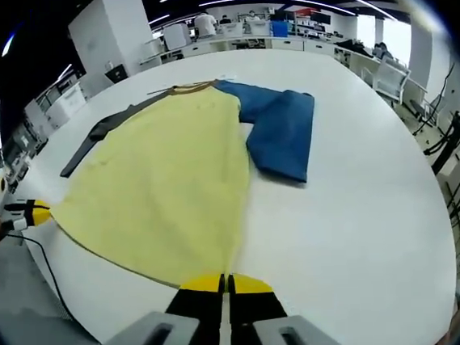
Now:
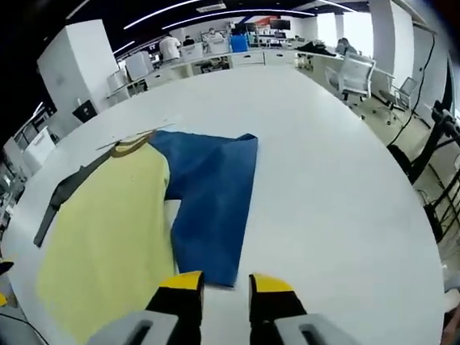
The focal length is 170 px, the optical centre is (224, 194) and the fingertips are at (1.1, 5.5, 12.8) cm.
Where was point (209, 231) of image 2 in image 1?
[283, 144]
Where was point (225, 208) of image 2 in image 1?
[294, 133]
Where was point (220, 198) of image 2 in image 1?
[291, 124]
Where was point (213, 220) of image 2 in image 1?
[286, 137]
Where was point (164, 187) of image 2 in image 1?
[237, 113]
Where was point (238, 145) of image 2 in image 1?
[299, 95]
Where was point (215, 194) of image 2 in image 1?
[288, 120]
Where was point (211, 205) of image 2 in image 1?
[284, 127]
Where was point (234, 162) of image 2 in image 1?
[300, 105]
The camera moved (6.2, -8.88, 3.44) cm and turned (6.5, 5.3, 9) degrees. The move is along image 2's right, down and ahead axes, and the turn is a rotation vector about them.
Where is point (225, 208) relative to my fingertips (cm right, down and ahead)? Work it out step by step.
In image 1: (294, 133)
Lens distortion: too large to triangulate
Estimated depth ≈ 18.8 cm
Right of the camera = (x − centre x) × depth ÷ focal length = (225 − 224) × 18.8 ÷ 170 = 0.1 cm
Down from the camera = (y − centre y) × depth ÷ focal length = (208 − 194) × 18.8 ÷ 170 = 1.5 cm
From the fingertips = (right, down, depth) − fingertips = (0.1, 1.5, 18.8) − (1.1, 5.5, 12.8) = (-1.0, -4.0, 6.0) cm
Between the fingers? no
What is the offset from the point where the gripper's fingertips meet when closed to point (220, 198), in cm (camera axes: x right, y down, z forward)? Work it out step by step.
In image 1: (291, 124)
Lens distortion: too large to triangulate
Estimated depth ≈ 19.0 cm
Right of the camera = (x − centre x) × depth ÷ focal length = (220 − 224) × 19.0 ÷ 170 = -0.4 cm
Down from the camera = (y − centre y) × depth ÷ focal length = (198 − 194) × 19.0 ÷ 170 = 0.4 cm
From the fingertips = (right, down, depth) − fingertips = (-0.4, 0.4, 19.0) − (1.1, 5.5, 12.8) = (-1.5, -5.1, 6.2) cm
Between the fingers? no
